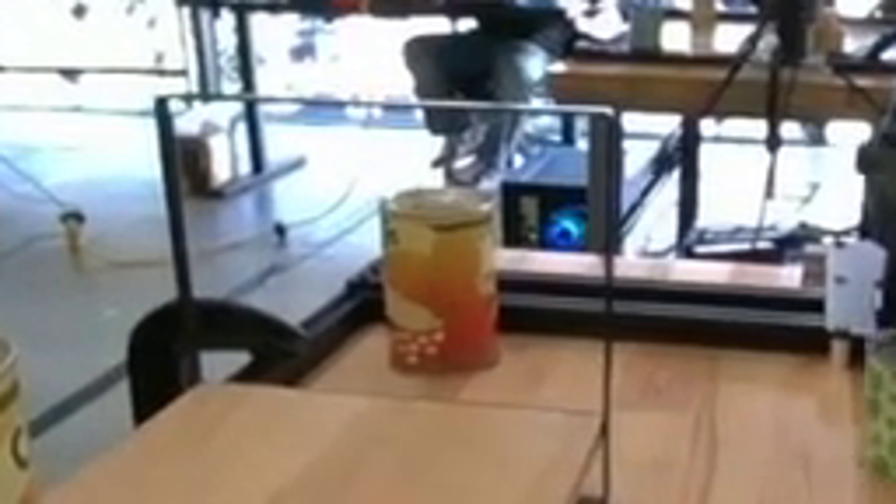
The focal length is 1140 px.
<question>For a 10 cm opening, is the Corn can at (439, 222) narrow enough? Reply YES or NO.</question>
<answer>YES</answer>
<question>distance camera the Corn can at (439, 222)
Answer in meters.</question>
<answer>The camera is 0.630 m from the Corn can at (439, 222).</answer>
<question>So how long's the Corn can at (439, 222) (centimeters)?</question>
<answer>close to 10.2 cm</answer>
